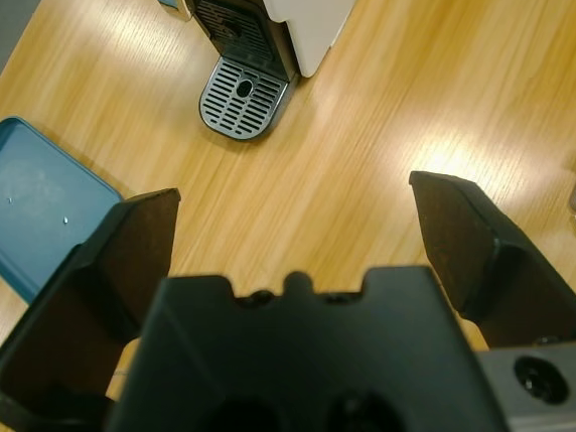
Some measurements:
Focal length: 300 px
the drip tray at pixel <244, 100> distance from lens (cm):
30.9
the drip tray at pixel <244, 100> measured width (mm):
86
